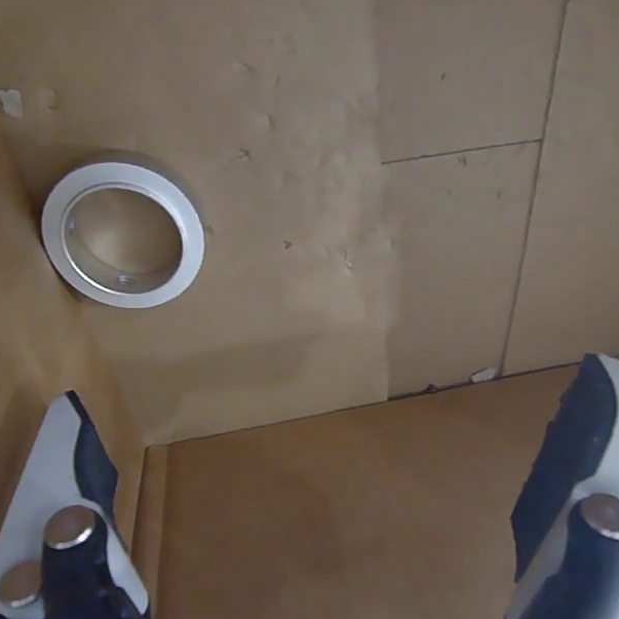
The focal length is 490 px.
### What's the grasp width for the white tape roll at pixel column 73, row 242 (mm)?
50 mm

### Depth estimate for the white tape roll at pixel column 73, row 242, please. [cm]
It's about 16.3 cm away.

